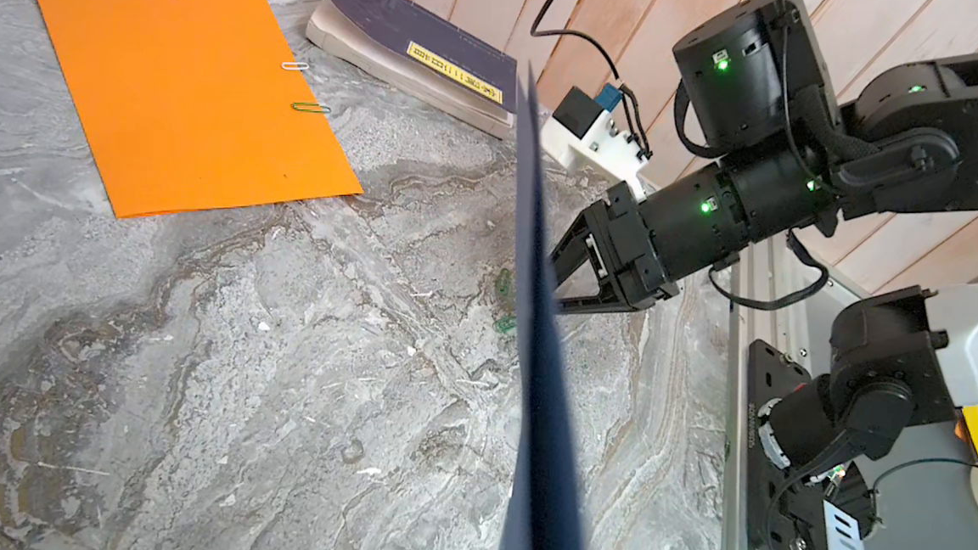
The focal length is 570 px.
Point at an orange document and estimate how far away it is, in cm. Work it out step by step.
Pixel: (171, 53)
Edges: (79, 116), (285, 41)
Size in the image = √((285 - 79)² + (116 - 41)²) = 219 px
Physical size ≈ 15.6 cm
Depth = focal length · physical size / size in the image = 570 · 15.6 / 219 = 40.6 cm
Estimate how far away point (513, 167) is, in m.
0.508
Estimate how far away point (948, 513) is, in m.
0.539
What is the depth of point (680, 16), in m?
0.576
